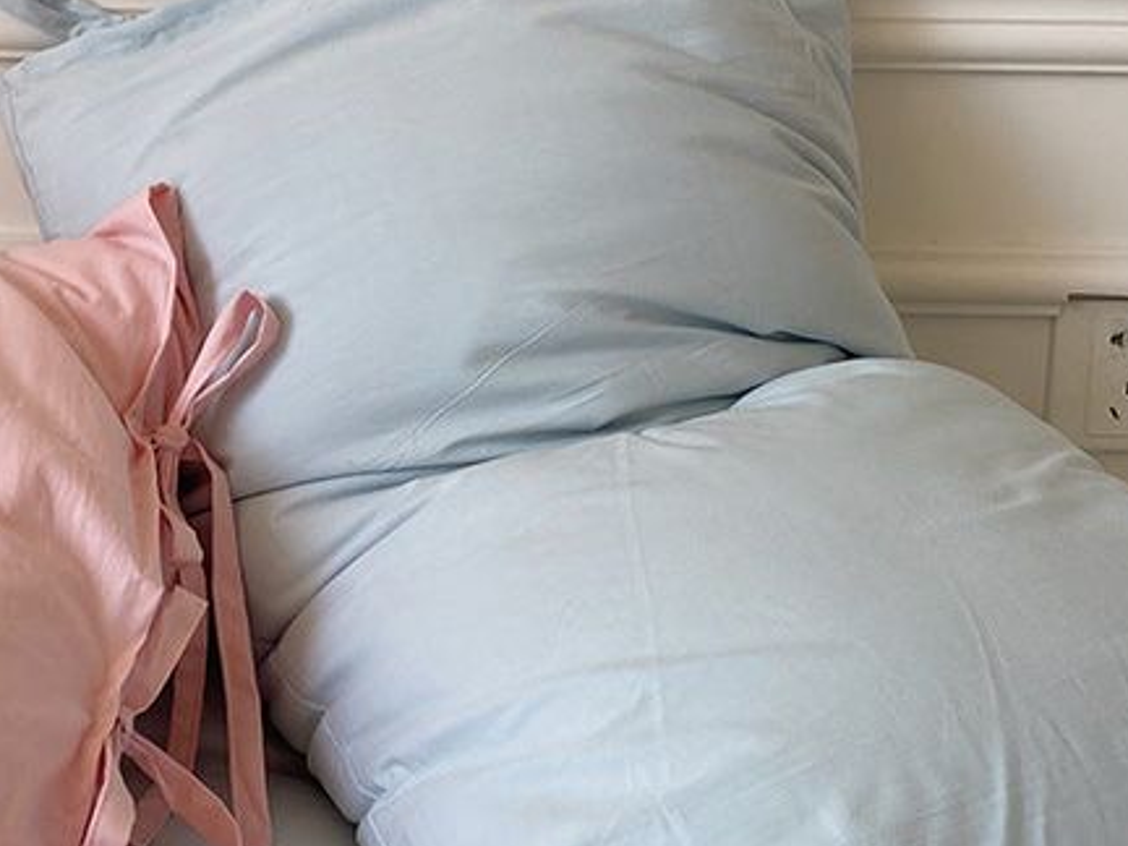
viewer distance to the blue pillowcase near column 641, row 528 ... 1.6 meters
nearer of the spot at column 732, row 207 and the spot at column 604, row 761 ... the spot at column 604, row 761
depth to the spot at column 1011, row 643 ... 1.5 meters
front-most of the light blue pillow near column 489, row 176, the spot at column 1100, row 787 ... the spot at column 1100, row 787
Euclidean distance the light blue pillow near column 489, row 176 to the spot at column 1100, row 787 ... 0.5 meters
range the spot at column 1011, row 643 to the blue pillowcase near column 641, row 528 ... 0.2 meters
